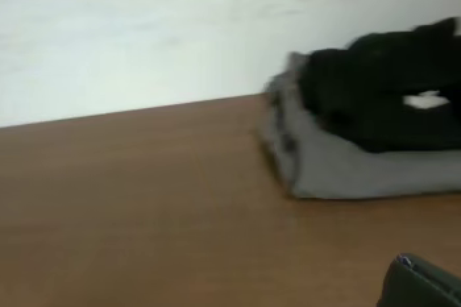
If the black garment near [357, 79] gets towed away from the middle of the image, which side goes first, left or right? right
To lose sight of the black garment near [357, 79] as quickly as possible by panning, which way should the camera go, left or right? left
